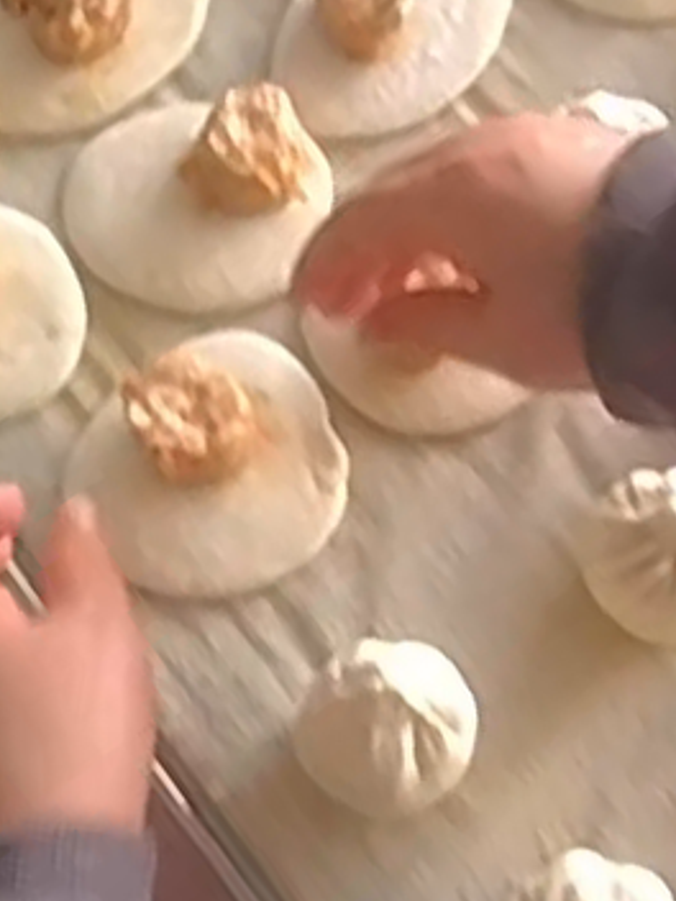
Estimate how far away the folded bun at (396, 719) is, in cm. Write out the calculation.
Edge pixels: (290, 730), (479, 730)
Actual span ≈ 5.9 cm
Span in pixels = 479 - 290 = 189 px
Focal length ≈ 1580 px
Depth = focal length × actual span / span in pixels = 1580 × 5.9 / 189 = 49.3 cm
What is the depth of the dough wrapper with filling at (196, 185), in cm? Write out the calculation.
Edge pixels: (59, 199), (334, 199)
Actual span ≈ 9.9 cm
Span in pixels = 334 - 59 = 275 px
Depth = focal length × actual span / span in pixels = 1580 × 9.9 / 275 = 56.9 cm
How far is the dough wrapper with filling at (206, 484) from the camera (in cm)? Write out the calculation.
Edge pixels: (111, 549), (325, 397)
Actual span ≈ 8.9 cm
Span in pixels = √((325 - 111)² + (549 - 397)²) = 262 px
Depth = focal length × actual span / span in pixels = 1580 × 8.9 / 262 = 53.7 cm
